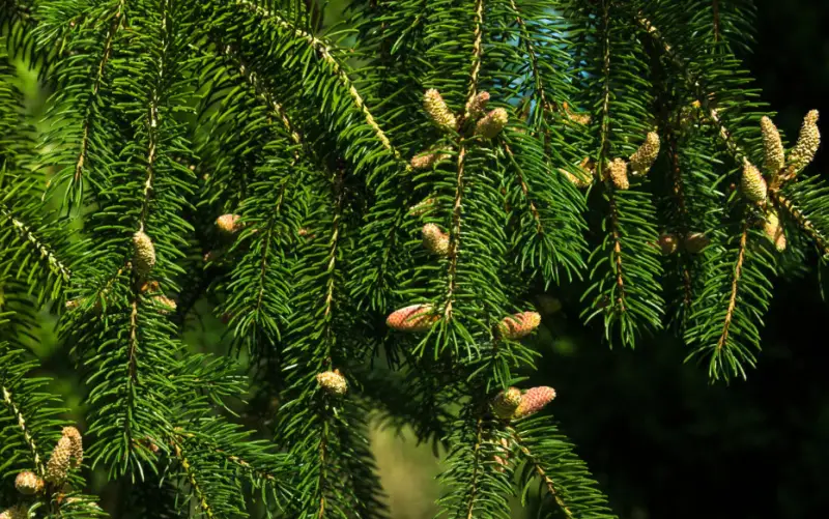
1. How far does the camera sit from the spot at [691, 108]? Reply in plain English.
From where the picture was taken, the spot at [691, 108] is about 0.641 m away.
2. Need depth of the immature cone seen at [805, 142] from the camera. Reply in plain English.
From the look of it, the immature cone seen at [805, 142] is 0.599 m from the camera.
3. the depth at the pink pine cone seen at [412, 318]? Reply in plain English.
From where the picture was taken, the pink pine cone seen at [412, 318] is about 0.562 m away.
